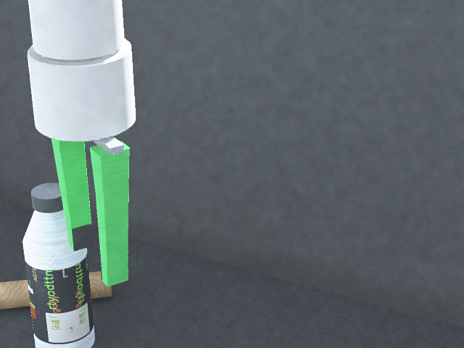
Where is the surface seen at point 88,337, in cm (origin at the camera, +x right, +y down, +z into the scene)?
(-12.6, 14.4, 95.7)

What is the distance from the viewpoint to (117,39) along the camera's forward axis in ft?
2.470

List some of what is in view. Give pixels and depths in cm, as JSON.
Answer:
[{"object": "bottle", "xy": [56, 276], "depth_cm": 91.2}]

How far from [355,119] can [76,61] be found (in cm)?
35.0

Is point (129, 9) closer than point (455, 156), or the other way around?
point (455, 156)

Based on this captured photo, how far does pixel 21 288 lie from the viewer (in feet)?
3.313

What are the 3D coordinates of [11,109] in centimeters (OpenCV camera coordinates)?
(-24.8, -7.3, 122.9)

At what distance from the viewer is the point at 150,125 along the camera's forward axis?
113.8cm

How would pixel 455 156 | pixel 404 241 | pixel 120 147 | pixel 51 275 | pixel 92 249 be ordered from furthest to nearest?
1. pixel 92 249
2. pixel 404 241
3. pixel 455 156
4. pixel 51 275
5. pixel 120 147

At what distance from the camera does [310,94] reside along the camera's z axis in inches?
40.39

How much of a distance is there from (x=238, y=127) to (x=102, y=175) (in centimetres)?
33.7

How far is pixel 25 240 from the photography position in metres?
0.917

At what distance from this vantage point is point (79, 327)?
942mm

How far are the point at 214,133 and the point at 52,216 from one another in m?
0.250

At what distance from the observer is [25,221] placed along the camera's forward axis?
117.4 cm

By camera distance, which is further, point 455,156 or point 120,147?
point 455,156

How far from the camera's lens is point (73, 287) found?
36.34 inches

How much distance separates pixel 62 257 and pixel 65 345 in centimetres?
8.7
